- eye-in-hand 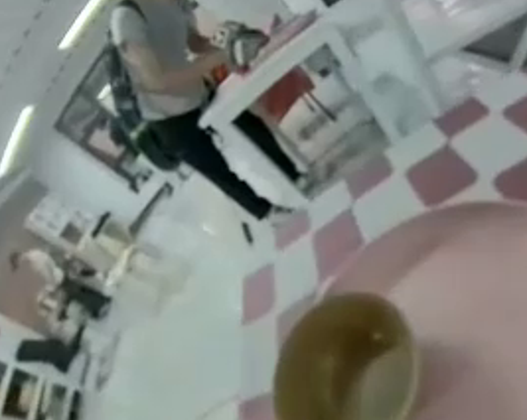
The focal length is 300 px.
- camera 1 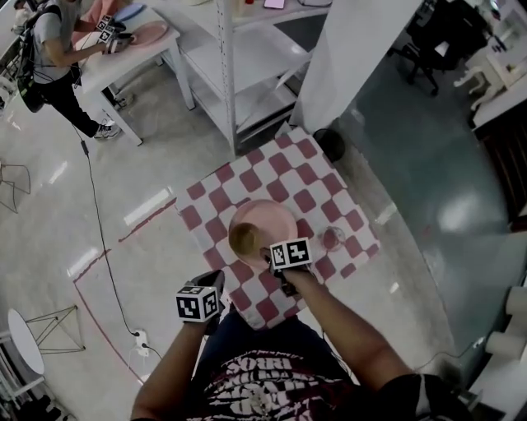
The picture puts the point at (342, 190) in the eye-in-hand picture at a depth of 39 cm.
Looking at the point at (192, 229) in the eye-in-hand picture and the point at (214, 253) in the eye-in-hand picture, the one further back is the point at (192, 229) in the eye-in-hand picture.
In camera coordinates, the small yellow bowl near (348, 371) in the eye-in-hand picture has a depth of 20 cm.
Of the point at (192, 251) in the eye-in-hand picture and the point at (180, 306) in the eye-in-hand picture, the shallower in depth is the point at (180, 306) in the eye-in-hand picture.
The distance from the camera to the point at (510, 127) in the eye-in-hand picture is 24 cm.
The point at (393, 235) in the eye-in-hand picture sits 23 cm from the camera.
